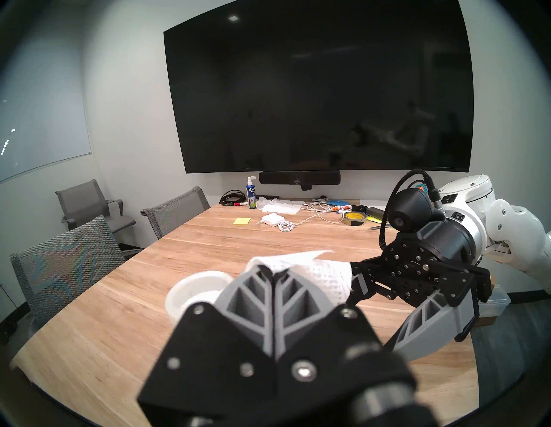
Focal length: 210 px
- Given the surface at (x=241, y=73) and the surface at (x=139, y=232), return the one closer to the camera.
- The surface at (x=241, y=73)
- How far does the surface at (x=336, y=204) lie from the point of view of this shot?
- 1182 millimeters
- Could you figure out which of the surface at (x=305, y=187) and the surface at (x=284, y=230) is farther away?
- The surface at (x=305, y=187)
- Depth to the surface at (x=326, y=247), please.
- 771 millimeters
- what is distance of the surface at (x=313, y=87) to the camera
- 990 millimeters
